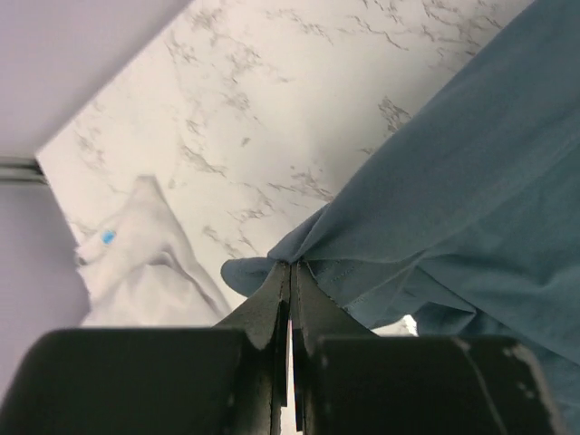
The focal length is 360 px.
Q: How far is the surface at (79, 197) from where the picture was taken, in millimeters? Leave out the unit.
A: 481
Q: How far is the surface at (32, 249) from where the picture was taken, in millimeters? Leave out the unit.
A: 490
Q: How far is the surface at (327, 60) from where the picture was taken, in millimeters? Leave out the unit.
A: 352
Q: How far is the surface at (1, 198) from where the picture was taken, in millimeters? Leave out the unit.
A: 488
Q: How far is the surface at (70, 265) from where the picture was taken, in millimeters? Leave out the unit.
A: 523
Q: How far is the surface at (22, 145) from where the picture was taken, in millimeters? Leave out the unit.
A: 482
